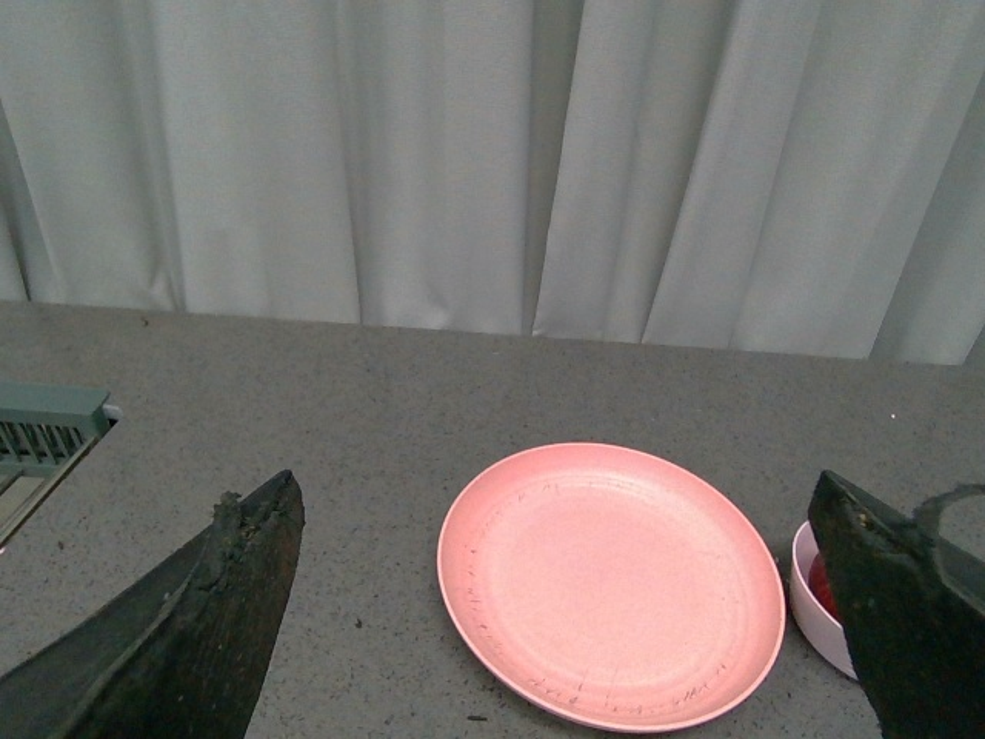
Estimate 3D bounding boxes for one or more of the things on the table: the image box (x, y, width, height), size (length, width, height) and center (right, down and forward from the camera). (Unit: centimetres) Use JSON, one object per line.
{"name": "pink plate", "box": [437, 443, 348, 290], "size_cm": [22.0, 20.9, 2.8], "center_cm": [7.5, 13.6, 42.0]}

